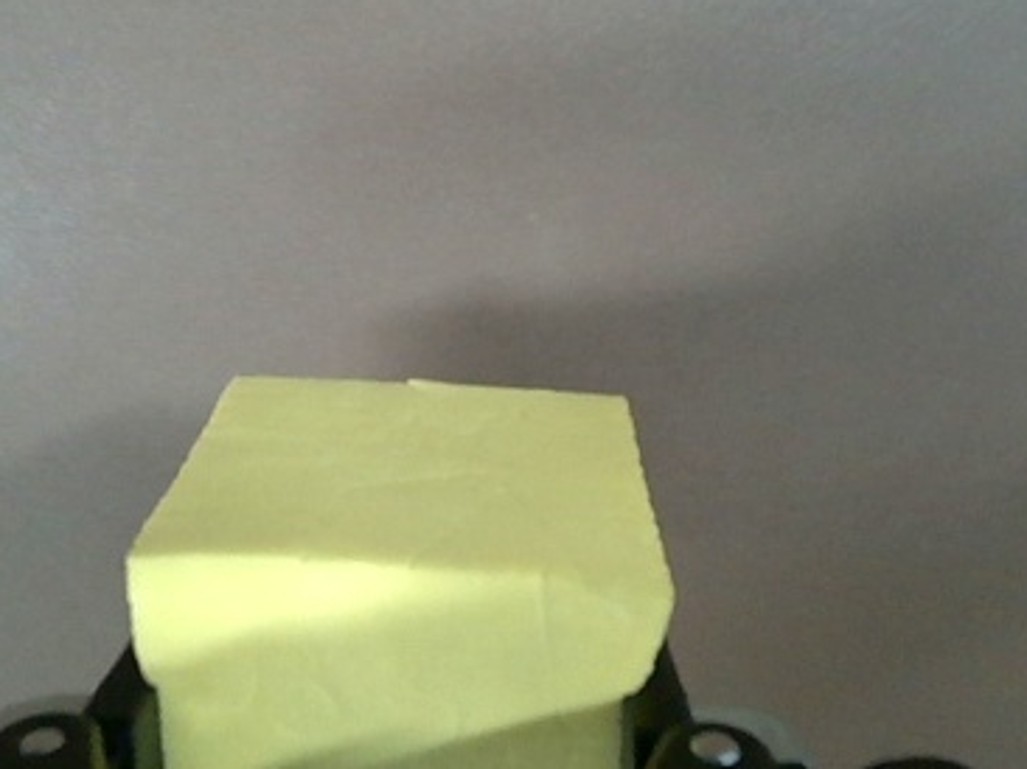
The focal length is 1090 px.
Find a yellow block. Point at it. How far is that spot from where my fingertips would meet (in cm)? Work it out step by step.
Where the fingertips would meet: pixel (406, 678), depth ≈ 16.4 cm
Yellow block: pixel (399, 590), depth ≈ 12.3 cm
Forward = object depth - fingertip depth = 12.3 - 16.4 = -4.1 cm
Right of the fingertips ≈ 0.2 cm
Down from the fingertips ≈ -2.6 cm
Straight-line distance = sqrt(forward^2 + right^2 + down^2) = sqrt((-4.1)^2 + 0.2^2 + (-2.6)^2) = 4.9 cm
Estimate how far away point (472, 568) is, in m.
0.123
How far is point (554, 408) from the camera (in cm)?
16.9
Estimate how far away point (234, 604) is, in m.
0.123
